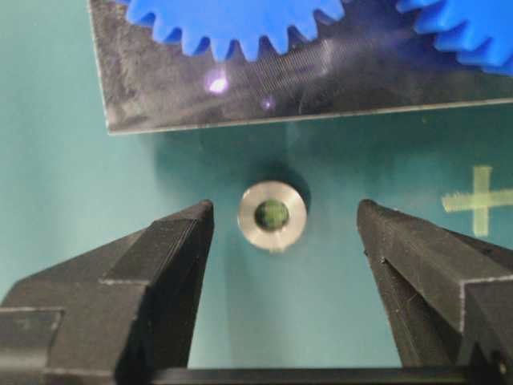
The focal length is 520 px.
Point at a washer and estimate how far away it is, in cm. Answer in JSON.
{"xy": [272, 215], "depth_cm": 18.3}
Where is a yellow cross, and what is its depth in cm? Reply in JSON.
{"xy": [480, 200], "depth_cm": 18.0}
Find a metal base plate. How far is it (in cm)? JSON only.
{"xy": [321, 80], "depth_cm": 14.8}
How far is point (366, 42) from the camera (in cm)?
14.4
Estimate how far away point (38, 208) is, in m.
0.187
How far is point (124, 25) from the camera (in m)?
0.146
